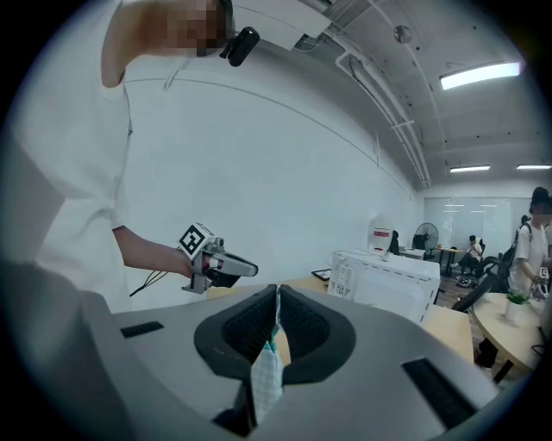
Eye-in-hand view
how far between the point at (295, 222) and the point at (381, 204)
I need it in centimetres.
169.6 centimetres
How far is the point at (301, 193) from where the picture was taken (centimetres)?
102.5 centimetres
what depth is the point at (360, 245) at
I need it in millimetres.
1484 millimetres
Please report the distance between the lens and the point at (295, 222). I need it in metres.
1.011 metres
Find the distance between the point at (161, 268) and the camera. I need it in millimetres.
228 millimetres
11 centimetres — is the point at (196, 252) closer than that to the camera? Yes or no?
no
